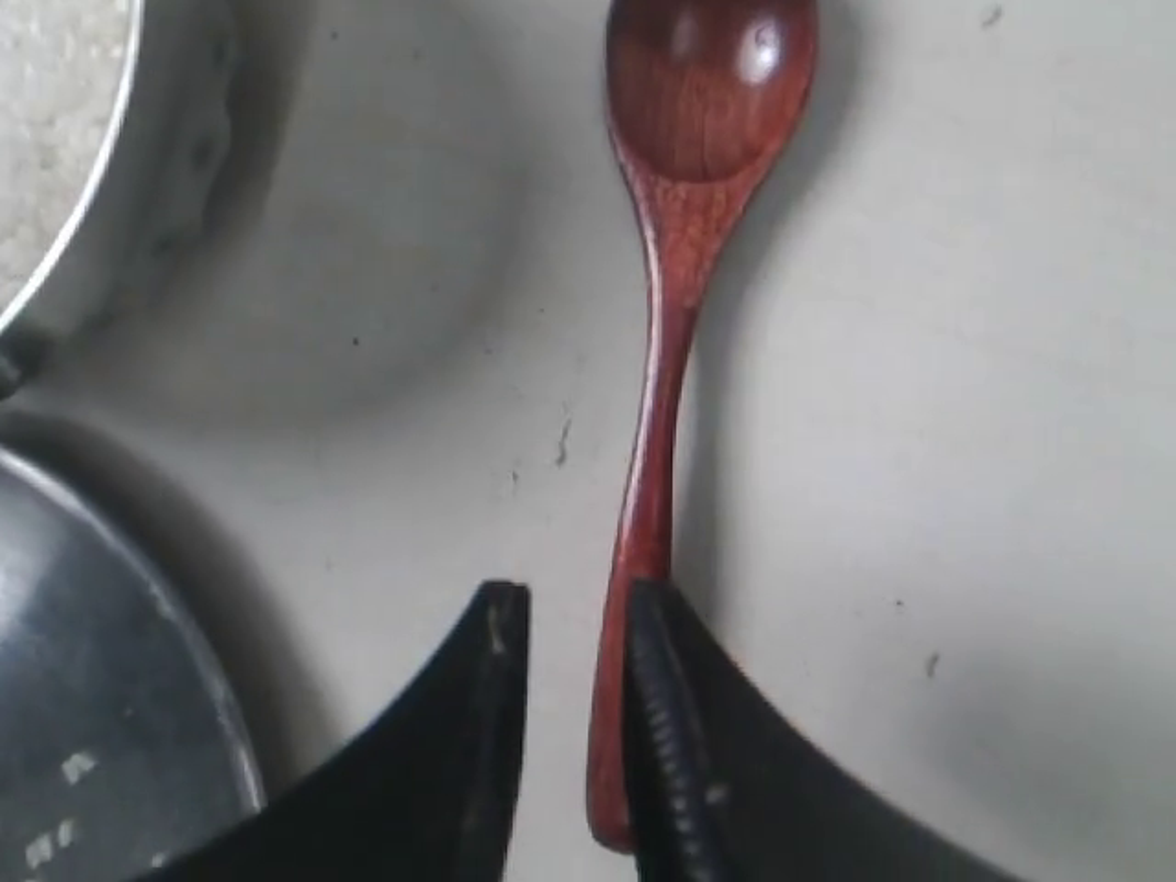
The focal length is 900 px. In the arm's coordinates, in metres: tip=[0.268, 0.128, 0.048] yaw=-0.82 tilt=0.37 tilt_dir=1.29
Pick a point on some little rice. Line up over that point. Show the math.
Little rice: pixel (63, 46)
Spot straight below the gripper: (629, 563)
Offset right in the image ≈ -0.086 m
Offset up in the image ≈ 0.085 m
Image right, in the arm's axes = (cos(yaw), sin(yaw)) = (cos(-0.82), sin(-0.82)) = (0.682, -0.731)
Image up, in the arm's axes = (-sin(yaw), cos(yaw)) = (0.731, 0.682)
Move = offset right × image right + offset up × image up = -0.086 × (0.682, -0.731) + 0.085 × (0.731, 0.682) = (0.003, 0.121) m
New position = tip + move = (0.268, 0.128) + (0.003, 0.121) = (0.271, 0.249) m
Distance to move = √(0.003² + 0.121²) = 0.121 m
Lined up before the move (within 0.02 m)? 0.121 ≥ 0.02, so no
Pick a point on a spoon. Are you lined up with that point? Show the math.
Spoon: pixel (708, 74)
Spot straight below the gripper: (629, 563)
Offset right in the image ≈ 0.012 m
Offset up in the image ≈ 0.091 m
Image right, in the arm's axes = (cos(yaw), sin(yaw)) = (cos(-0.82), sin(-0.82)) = (0.682, -0.731)
Image up, in the arm's axes = (-sin(yaw), cos(yaw)) = (0.731, 0.682)
Move = offset right × image right + offset up × image up = 0.012 × (0.682, -0.731) + 0.091 × (0.731, 0.682) = (0.075, 0.053) m
New position = tip + move = (0.268, 0.128) + (0.075, 0.053) = (0.343, 0.181) m
Distance to move = √(0.075² + 0.053²) = 0.092 m
Lined up (within 0.02 m)? 0.092 ≥ 0.02, so no
